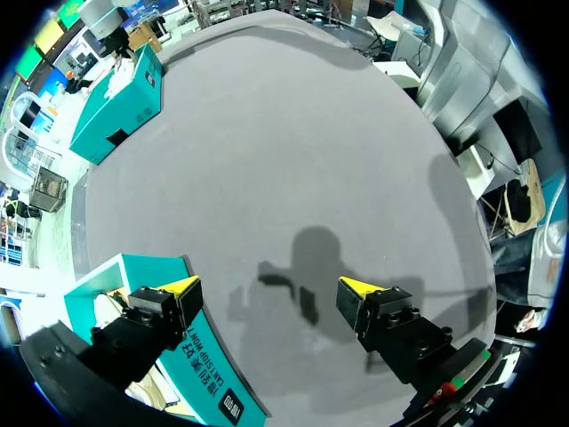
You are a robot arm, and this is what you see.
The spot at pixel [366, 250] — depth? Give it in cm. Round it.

Approximately 27 cm

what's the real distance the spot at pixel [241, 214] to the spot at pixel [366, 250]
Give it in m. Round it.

Approximately 0.21 m

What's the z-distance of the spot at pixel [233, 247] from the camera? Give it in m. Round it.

Approximately 0.29 m

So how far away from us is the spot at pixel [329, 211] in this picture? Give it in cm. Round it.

Approximately 29 cm

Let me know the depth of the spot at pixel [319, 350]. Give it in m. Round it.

Approximately 0.24 m

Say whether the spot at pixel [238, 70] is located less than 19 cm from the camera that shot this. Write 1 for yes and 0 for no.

0

